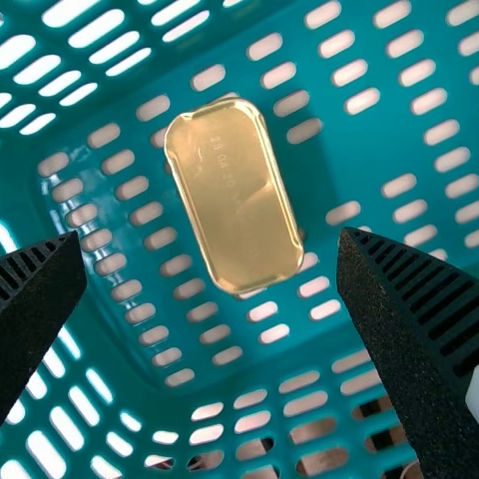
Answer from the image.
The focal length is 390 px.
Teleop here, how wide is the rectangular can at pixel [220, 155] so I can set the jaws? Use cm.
4.7 cm
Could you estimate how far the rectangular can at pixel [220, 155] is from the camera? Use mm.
180 mm
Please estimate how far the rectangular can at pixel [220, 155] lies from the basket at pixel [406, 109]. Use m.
0.112 m
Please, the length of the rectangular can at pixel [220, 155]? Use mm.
89 mm
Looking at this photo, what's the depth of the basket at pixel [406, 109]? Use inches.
8.4 in
